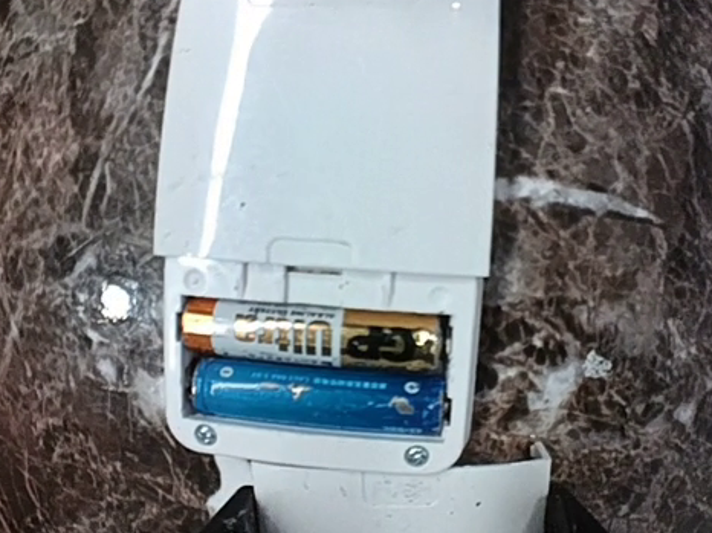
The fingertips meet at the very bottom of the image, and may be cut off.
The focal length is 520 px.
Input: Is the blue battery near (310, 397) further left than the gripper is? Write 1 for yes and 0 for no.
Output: 1
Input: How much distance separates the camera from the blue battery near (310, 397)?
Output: 8.1 centimetres
